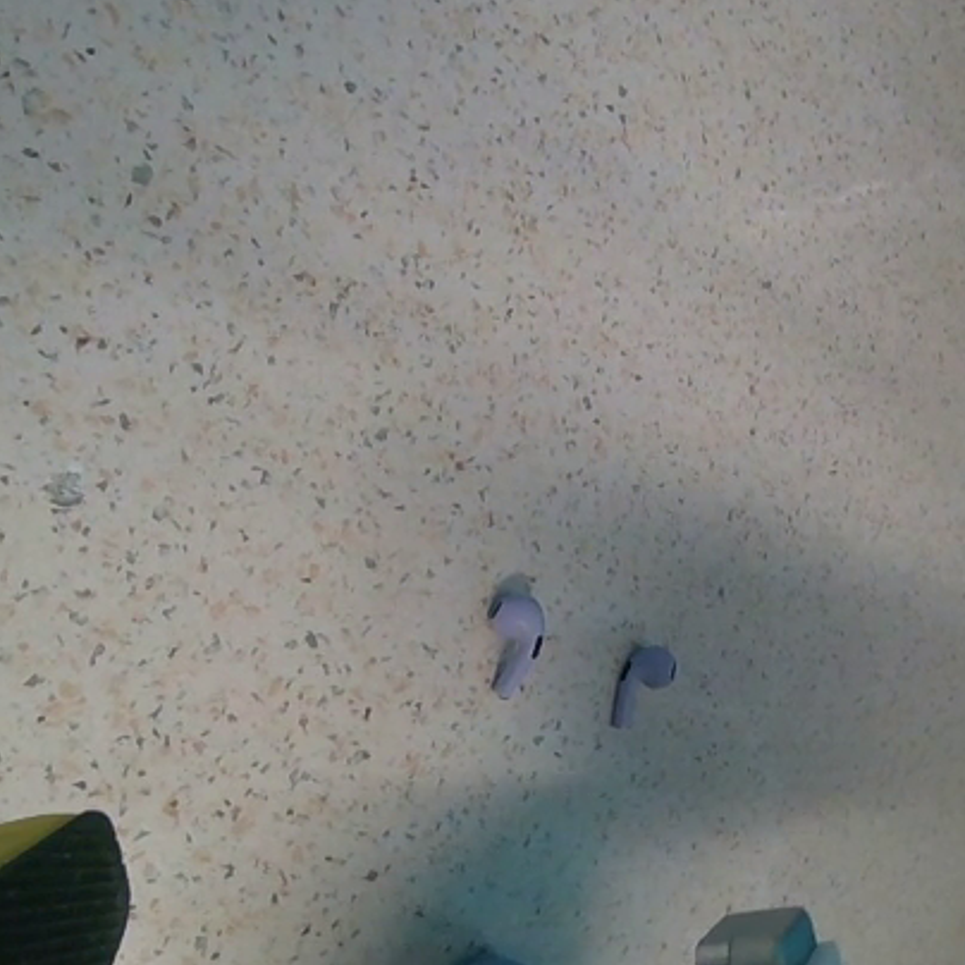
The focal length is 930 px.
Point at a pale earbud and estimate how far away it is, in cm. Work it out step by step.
Position in the image: (653, 667)
Edge pixels: (612, 708), (666, 651)
Size in the image = √((666 - 612)² + (708 - 651)²) = 79 px
Real size ≈ 2.8 cm
Depth = focal length · real size / size in the image = 930 · 2.8 / 79 = 33.0 cm
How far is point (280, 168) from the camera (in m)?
0.226
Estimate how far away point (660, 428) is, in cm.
34.3
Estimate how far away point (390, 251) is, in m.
0.251
